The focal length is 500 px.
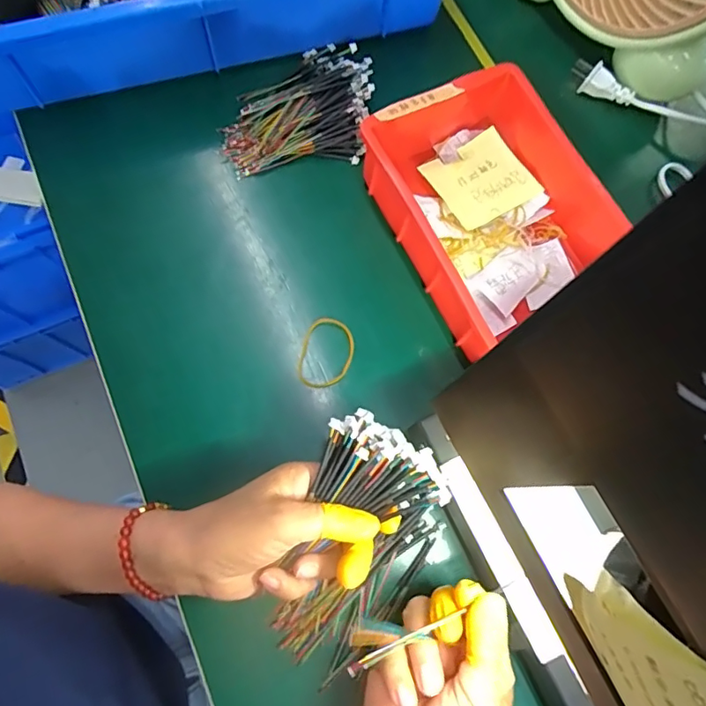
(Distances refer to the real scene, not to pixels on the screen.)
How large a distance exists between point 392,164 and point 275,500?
0.869 ft

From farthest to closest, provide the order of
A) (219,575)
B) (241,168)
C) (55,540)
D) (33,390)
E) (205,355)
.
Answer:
(33,390), (241,168), (205,355), (55,540), (219,575)

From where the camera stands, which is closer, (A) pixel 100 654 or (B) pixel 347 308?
(A) pixel 100 654

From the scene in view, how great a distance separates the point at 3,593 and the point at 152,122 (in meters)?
0.370

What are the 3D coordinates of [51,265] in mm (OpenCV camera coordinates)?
(-470, -136, 746)

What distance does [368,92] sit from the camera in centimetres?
43.2

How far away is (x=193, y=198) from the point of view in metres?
0.403

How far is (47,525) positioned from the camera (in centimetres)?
30.0

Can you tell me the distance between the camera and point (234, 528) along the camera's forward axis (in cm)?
25.8

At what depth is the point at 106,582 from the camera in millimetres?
292

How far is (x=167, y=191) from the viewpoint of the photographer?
16.00 inches

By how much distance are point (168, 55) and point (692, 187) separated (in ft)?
1.640

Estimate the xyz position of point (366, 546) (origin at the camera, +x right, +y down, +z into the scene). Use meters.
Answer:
(0.007, 0.107, 0.276)

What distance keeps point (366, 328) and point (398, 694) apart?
9.01 inches

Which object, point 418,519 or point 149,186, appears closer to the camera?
point 418,519

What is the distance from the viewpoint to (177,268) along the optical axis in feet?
1.271

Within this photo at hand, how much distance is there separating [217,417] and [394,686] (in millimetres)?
198

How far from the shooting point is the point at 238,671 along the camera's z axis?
1.539 feet

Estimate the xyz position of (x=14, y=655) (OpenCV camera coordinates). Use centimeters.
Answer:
(-16.8, 15.0, 23.6)

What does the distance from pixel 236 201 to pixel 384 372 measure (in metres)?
0.188

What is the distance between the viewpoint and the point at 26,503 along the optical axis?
31.4 cm

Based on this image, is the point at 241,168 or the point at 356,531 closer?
the point at 356,531

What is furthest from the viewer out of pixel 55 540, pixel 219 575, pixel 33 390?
pixel 33 390
